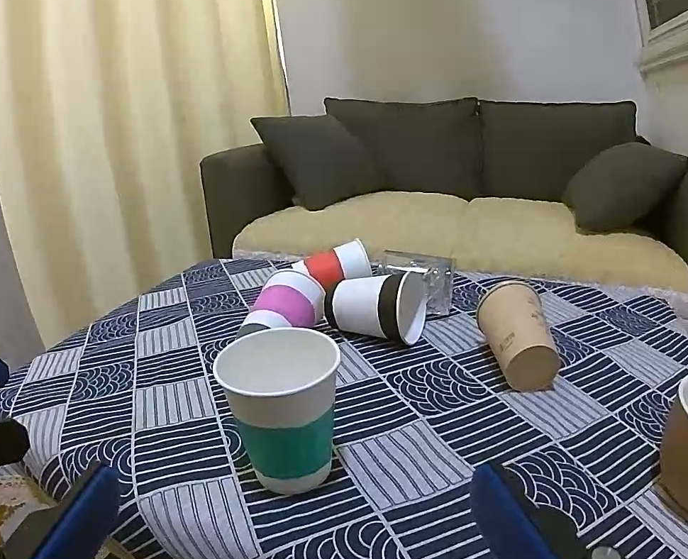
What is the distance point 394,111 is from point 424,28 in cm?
37.3

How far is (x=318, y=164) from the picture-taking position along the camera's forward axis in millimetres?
1226

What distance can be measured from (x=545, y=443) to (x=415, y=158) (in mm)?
1222

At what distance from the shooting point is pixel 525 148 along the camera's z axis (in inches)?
49.66

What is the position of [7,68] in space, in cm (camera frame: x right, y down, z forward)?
(-75.5, -54.6, 71.1)

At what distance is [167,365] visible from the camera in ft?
1.413

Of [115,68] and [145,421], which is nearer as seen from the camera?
[145,421]

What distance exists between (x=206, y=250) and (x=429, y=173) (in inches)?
31.09

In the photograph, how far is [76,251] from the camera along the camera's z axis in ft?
3.224

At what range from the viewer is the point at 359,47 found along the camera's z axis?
4.916 ft

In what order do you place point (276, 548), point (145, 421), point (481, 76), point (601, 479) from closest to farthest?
1. point (276, 548)
2. point (601, 479)
3. point (145, 421)
4. point (481, 76)

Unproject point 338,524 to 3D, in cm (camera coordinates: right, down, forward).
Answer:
(0.0, 14.2, 22.6)

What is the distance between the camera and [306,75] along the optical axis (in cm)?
162.6

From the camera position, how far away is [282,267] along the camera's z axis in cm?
71.0

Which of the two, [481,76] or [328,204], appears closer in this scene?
[328,204]

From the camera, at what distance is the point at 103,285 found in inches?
42.20

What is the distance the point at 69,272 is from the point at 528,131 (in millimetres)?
1393

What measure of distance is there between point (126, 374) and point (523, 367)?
0.393 m

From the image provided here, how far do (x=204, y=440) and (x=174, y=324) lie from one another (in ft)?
0.838

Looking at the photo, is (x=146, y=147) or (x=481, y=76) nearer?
(x=146, y=147)

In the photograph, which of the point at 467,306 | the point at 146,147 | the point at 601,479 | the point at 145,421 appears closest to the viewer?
the point at 601,479

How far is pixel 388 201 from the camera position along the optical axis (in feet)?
4.042

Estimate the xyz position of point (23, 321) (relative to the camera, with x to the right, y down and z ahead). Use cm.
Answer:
(-70.3, 6.9, 77.0)
